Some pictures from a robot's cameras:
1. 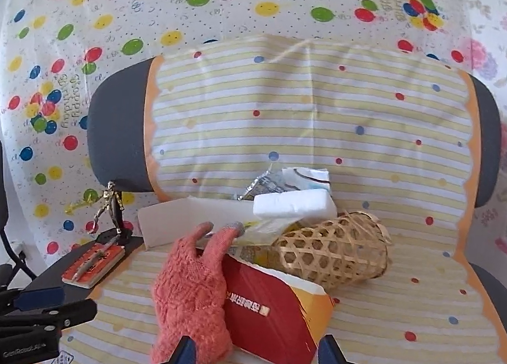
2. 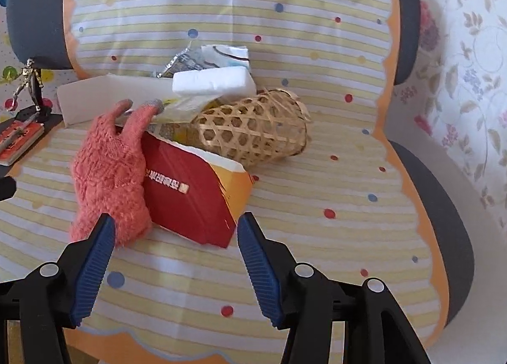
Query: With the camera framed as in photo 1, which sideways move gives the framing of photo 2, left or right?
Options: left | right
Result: right
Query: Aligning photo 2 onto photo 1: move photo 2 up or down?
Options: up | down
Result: down
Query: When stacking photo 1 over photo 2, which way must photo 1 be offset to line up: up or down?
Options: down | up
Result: up
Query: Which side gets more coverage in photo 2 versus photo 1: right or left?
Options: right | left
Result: right
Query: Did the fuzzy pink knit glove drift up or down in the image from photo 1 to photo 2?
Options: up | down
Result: up
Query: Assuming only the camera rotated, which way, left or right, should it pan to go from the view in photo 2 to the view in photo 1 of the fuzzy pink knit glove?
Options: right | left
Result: left
